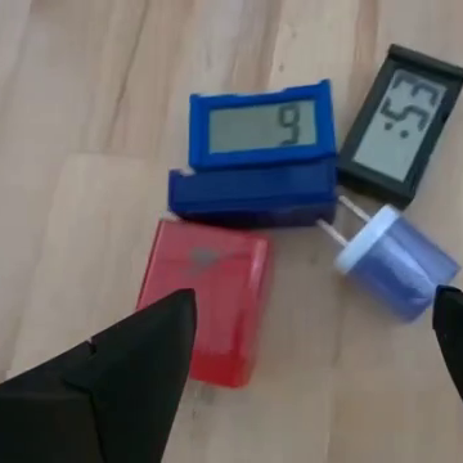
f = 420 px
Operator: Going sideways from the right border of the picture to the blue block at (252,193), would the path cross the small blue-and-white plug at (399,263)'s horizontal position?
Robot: Yes.
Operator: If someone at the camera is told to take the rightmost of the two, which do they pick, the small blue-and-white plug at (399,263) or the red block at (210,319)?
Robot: The small blue-and-white plug.
